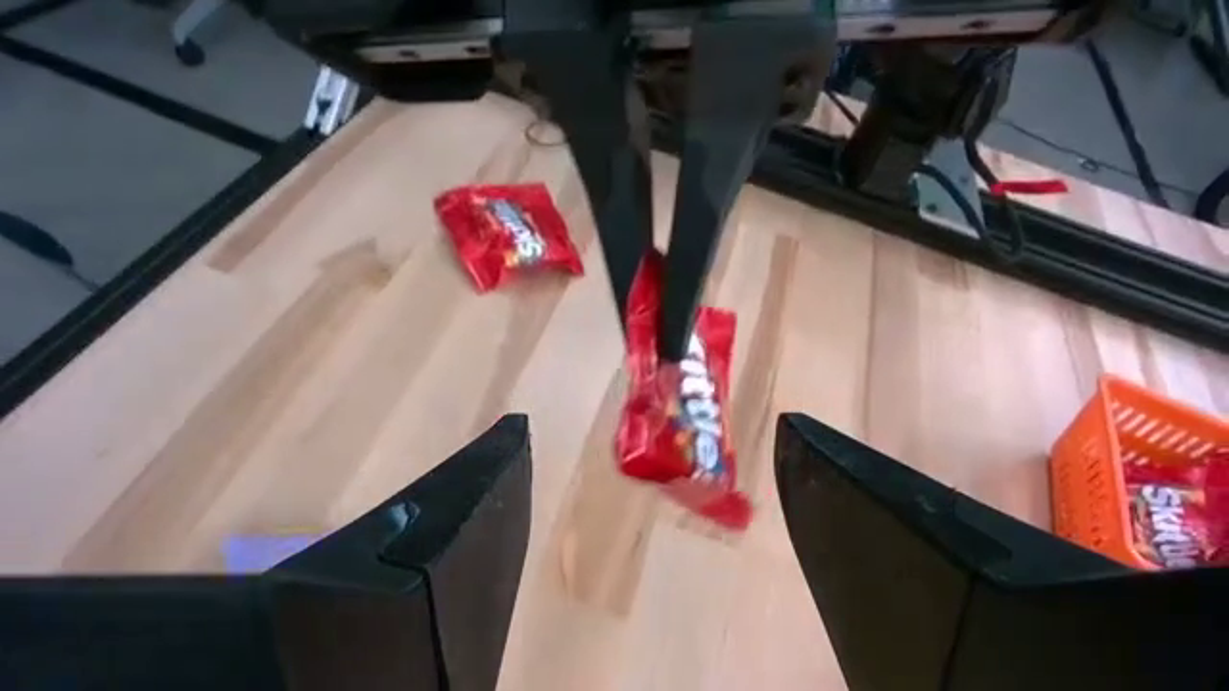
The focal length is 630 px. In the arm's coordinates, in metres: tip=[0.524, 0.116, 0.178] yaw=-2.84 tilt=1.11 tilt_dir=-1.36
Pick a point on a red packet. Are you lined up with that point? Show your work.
Red packet: pixel (506, 227)
Spot straight below the gripper: below the image
Gap right in the image ≈ -0.049 m
Gap up in the image ≈ 0.240 m
Image right, in the arm's axes = (cos(yaw), sin(yaw)) = (cos(-2.84), sin(-2.84)) = (-0.955, -0.297)
Image up, in the arm's axes = (-sin(yaw), cos(yaw)) = (0.297, -0.955)
Move = gap right × image right + gap up × image up = -0.049 × (-0.955, -0.297) + 0.240 × (0.297, -0.955) = (0.118, -0.215) m
Goal = tip + move = (0.524, 0.116) + (0.118, -0.215) = (0.642, -0.099) m
Distance to move = √(0.118² + (-0.215)²) = 0.245 m
Lined up (within 0.02 m)? 0.245 ≥ 0.02, so no
